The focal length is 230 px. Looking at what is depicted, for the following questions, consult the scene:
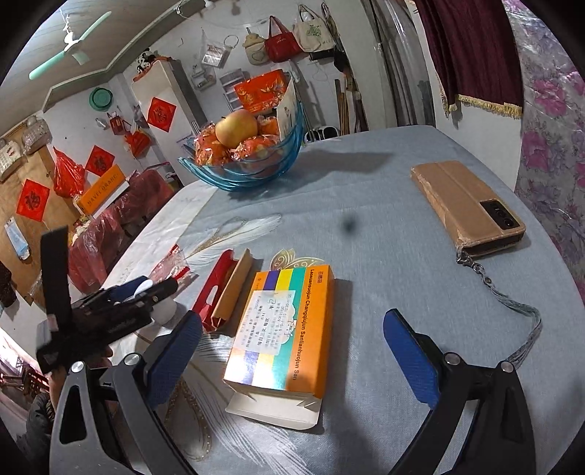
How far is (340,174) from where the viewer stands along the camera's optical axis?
1.083 feet

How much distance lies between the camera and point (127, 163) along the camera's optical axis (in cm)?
207.9

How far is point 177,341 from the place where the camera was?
0.08 m

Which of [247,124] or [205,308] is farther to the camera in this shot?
[247,124]

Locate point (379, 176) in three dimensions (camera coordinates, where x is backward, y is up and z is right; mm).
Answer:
(-290, 102, 119)

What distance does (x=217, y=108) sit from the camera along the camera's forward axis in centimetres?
198.7

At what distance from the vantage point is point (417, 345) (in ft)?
0.24

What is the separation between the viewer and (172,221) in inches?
17.70

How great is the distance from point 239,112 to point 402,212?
1.044 ft

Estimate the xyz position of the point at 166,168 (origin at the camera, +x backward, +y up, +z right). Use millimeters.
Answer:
(-2339, 992, -1586)

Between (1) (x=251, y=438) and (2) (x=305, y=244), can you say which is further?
(2) (x=305, y=244)

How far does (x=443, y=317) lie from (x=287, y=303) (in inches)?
4.59

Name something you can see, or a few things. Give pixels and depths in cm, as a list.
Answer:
- orange box [282, 329]: 14.1 cm

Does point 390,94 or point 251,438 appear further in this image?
point 390,94

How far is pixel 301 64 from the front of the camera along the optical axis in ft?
5.27

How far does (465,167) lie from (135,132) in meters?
3.14

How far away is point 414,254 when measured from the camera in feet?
0.60

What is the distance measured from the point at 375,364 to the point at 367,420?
0.04 metres
